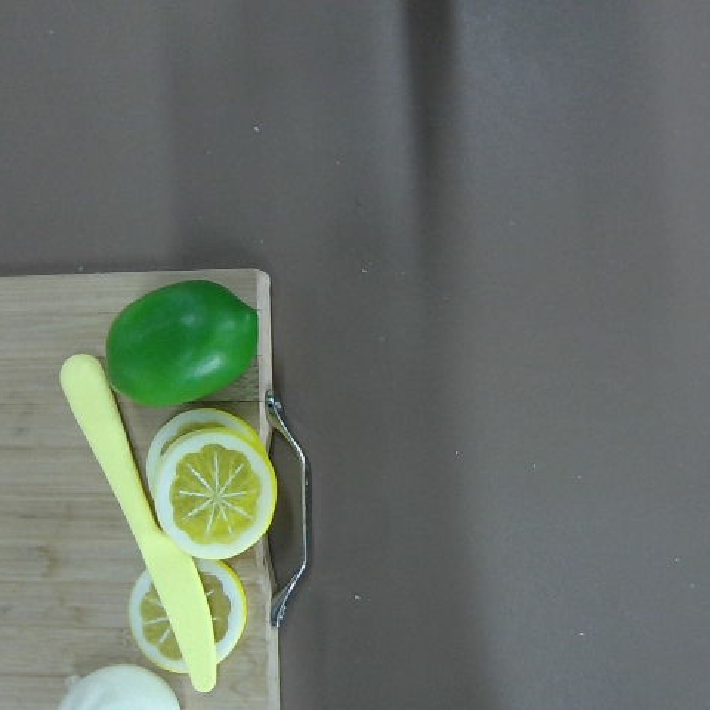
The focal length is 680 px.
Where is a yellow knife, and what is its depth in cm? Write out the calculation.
Position in the image: (172, 568)
Edge pixels: (75, 356), (215, 674)
Size in pixels = sqrt((215 - 75)^2 + (674 - 356)^2) = 347 px
Actual size: about 16.6 cm
Depth = focal length * actual size / size in pixels = 680 * 16.6 / 347 = 32.5 cm
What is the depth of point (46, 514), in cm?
33.9
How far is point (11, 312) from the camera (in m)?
0.341
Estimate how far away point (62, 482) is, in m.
0.338
